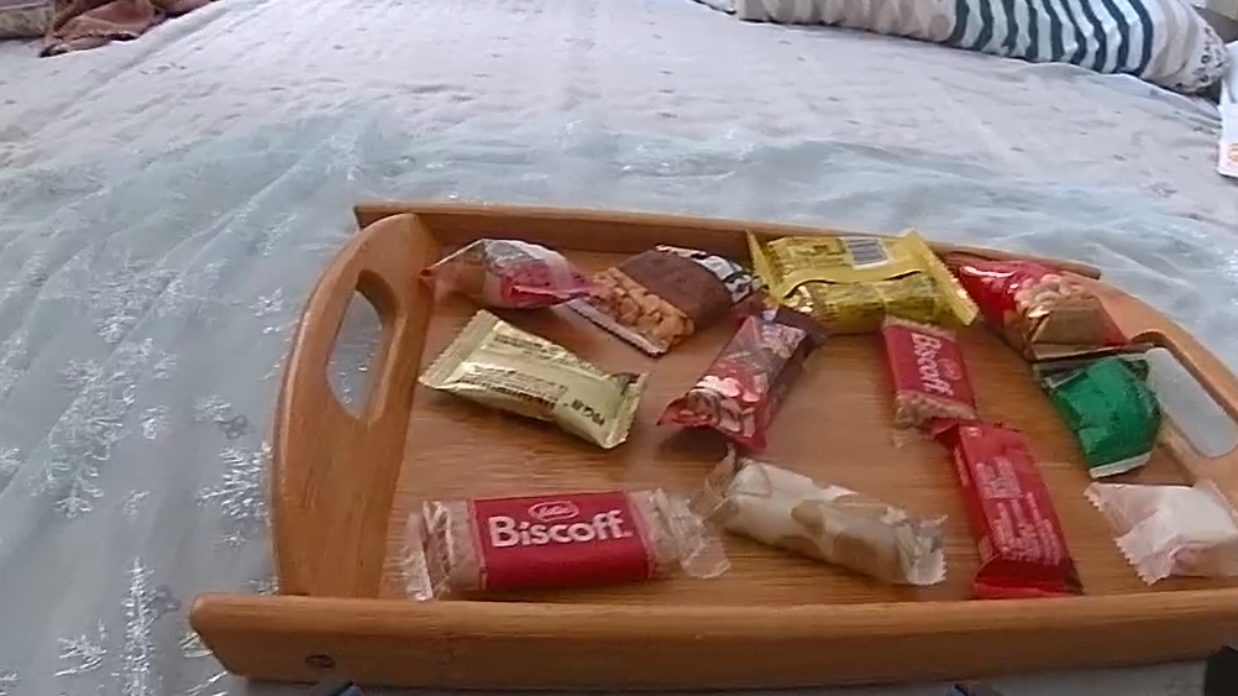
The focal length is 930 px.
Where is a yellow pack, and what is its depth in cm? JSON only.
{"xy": [858, 280], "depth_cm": 38.7}
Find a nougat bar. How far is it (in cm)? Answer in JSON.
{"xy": [827, 521], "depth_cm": 26.0}
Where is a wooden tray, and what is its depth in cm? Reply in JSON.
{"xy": [345, 490], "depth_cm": 24.7}
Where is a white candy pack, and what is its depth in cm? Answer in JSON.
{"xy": [1179, 529], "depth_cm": 27.0}
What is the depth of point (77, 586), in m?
0.222
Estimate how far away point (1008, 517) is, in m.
0.269
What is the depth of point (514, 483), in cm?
27.9
